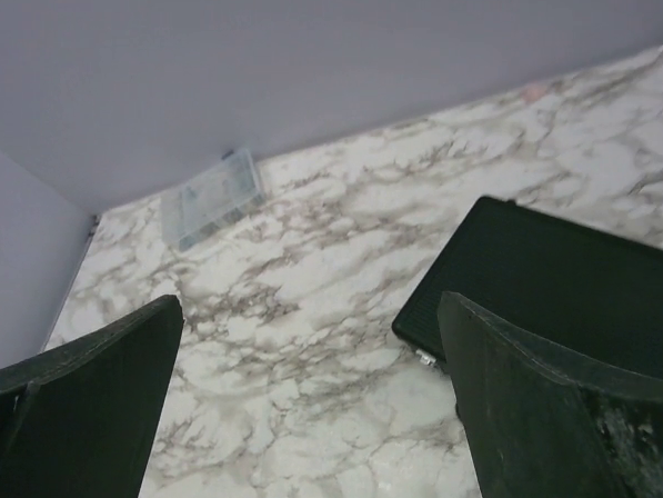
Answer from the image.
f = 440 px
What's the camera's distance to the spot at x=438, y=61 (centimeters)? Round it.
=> 67 centimeters
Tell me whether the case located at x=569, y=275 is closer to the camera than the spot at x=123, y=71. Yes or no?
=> Yes
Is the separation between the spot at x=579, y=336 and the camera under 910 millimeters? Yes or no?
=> Yes
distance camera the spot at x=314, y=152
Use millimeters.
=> 808 millimeters
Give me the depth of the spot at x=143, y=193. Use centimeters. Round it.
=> 96 centimeters
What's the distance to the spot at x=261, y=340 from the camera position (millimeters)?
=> 628 millimeters
